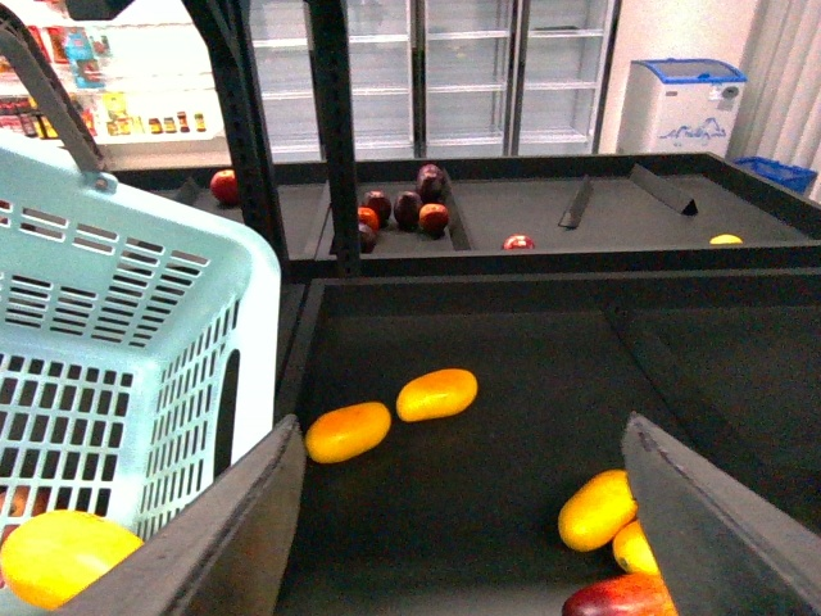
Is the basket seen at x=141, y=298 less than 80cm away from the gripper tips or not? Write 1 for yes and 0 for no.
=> 1
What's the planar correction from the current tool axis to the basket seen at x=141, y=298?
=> 22.4cm to the left, then 12.2cm down
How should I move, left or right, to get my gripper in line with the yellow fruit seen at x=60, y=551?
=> left
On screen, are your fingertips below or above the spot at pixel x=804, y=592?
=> above
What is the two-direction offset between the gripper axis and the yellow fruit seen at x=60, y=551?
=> 23.4cm to the left, then 22.6cm down
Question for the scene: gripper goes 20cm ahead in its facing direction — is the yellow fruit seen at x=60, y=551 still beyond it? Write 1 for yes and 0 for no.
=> 0
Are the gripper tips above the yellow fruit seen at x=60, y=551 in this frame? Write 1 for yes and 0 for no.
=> 1
